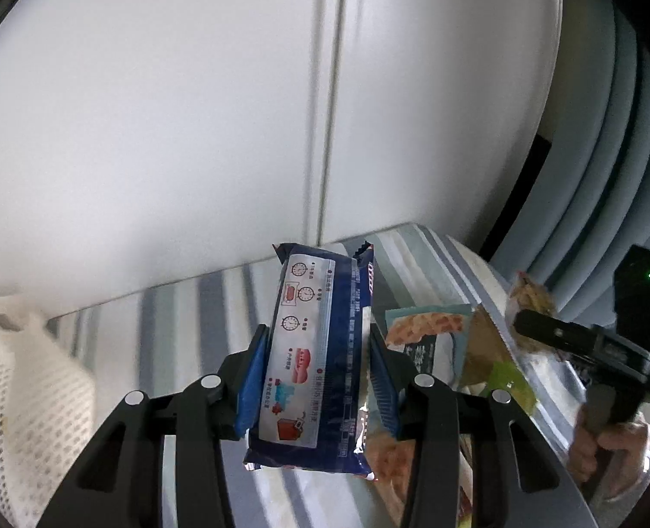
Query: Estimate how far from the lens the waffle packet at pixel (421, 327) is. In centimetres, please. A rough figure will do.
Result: Somewhere near 20 centimetres.
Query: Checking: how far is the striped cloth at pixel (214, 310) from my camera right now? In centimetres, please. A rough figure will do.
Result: It's about 24 centimetres away.
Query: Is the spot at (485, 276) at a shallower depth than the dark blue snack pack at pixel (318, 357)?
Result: no
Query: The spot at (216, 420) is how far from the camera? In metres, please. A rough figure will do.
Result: Maybe 0.06 metres.
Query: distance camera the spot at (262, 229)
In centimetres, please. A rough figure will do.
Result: About 27 centimetres from the camera.
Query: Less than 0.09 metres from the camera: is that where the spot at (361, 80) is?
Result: no
